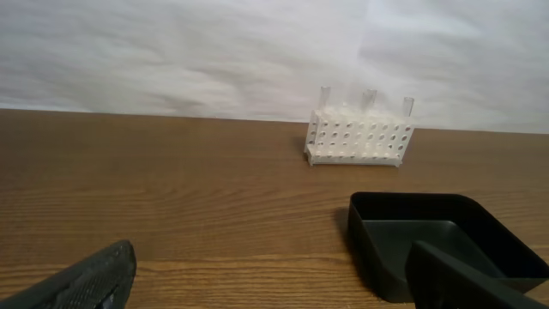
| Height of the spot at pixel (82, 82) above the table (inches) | 2.4 |
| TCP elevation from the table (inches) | 6.9 |
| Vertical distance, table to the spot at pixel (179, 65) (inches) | 4.3 |
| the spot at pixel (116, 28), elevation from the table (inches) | 6.6 |
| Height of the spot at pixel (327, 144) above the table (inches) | 1.5 |
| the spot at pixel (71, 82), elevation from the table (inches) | 2.3 |
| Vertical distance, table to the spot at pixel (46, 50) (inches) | 4.6 |
